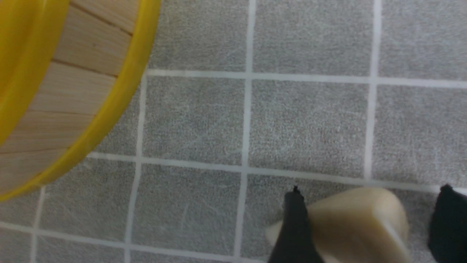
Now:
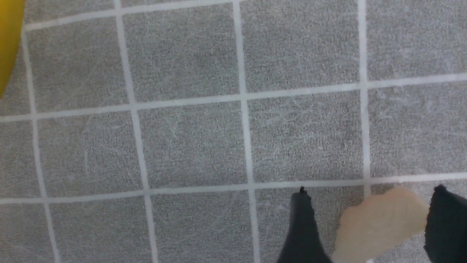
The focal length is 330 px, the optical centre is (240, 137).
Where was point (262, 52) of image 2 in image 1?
[394, 139]
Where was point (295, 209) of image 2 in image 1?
on the gripper
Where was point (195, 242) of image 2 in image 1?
out of view
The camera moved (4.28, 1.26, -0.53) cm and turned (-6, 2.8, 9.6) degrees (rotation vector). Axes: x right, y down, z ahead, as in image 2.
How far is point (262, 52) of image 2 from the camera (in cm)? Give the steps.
Same point in image 1: (394, 139)
Lens distortion: small
With the camera's turn undone = (394, 139) rotated by (6, -2.8, -9.6) degrees = (371, 81)
Parallax in x = 371 - 262 = 109 px
Pixels from centre = 371 - 240 = 131 px
Depth = (focal length × move right - pixels from centre × move ahead) / parallax = (330 × 4.28 - 131 × (-0.53)) / 109 = (1412.4 - (-69.43)) / 109 = 1481.83 / 109 = 13.6 cm
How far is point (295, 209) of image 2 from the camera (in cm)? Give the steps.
Same point in image 1: it moves with the camera, so can't triangulate
Depth ≈ 9.9 cm
